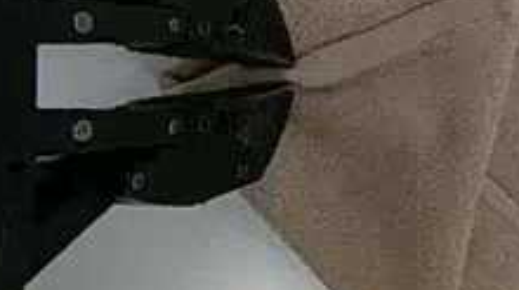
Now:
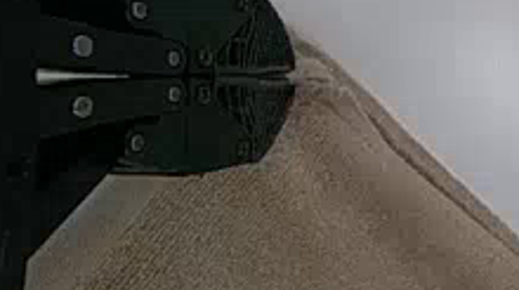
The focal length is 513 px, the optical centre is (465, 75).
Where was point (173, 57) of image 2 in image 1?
on the gripper
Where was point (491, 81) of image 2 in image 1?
out of view
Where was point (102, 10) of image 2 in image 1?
on the gripper
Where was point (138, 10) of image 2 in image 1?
on the gripper
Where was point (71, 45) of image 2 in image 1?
on the gripper
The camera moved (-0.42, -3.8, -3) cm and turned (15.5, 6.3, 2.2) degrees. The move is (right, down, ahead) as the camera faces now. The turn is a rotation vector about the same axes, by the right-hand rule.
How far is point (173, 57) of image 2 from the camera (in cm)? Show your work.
Same point in image 1: it moves with the camera, so can't triangulate
Depth: about 14.2 cm
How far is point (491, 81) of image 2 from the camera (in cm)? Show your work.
Same point in image 1: out of view, so can't triangulate
Depth: about 32.4 cm
